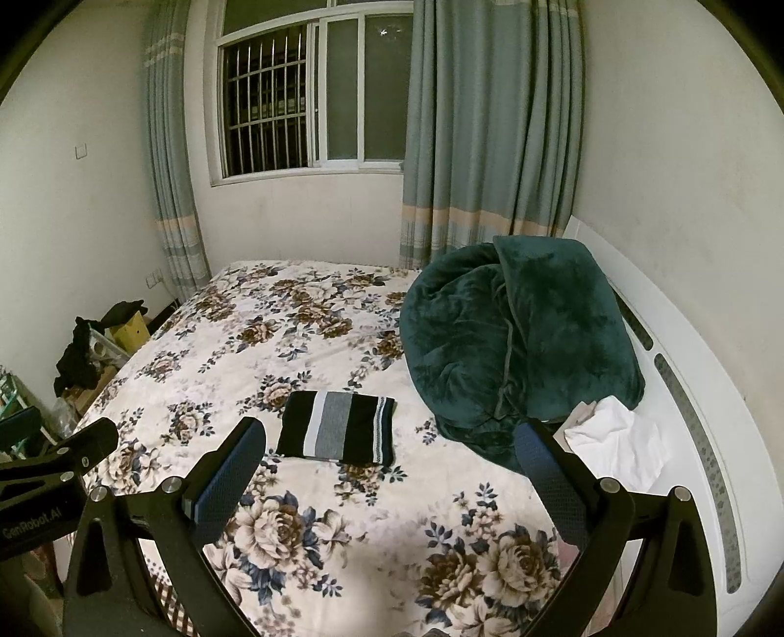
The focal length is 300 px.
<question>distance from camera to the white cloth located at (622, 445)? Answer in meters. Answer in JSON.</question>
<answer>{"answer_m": 0.605}</answer>
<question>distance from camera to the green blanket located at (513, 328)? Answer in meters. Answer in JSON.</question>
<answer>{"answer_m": 0.885}</answer>
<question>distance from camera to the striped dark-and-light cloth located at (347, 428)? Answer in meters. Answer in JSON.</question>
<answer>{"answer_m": 0.903}</answer>
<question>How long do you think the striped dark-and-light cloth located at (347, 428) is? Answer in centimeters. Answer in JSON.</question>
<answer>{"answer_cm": 34.4}</answer>
